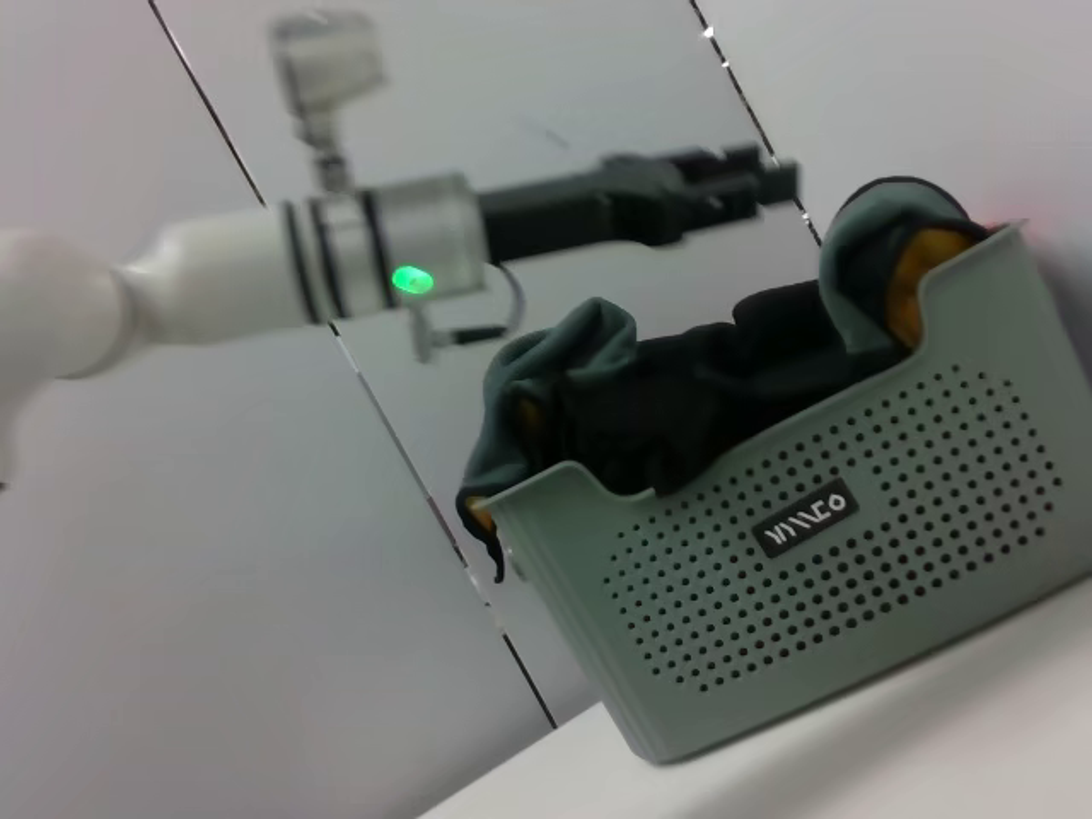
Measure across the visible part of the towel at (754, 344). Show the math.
Real span ≈ 30.5 cm
Edge pixels: (468, 464), (927, 272)
Span in pixels = √((927 − 468)² + (464 − 272)²) = 498 px
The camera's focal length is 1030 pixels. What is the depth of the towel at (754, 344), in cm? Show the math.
Distance from the camera = focal length × real span ÷ span in pixels = 1030 × 30.5 ÷ 498 = 63.1 cm
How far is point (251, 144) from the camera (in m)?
0.81
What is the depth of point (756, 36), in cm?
81.2
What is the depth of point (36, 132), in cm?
78.0
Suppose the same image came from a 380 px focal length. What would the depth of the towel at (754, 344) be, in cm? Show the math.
Distance from the camera = focal length × real span ÷ span in pixels = 380 × 30.5 ÷ 498 = 23.3 cm
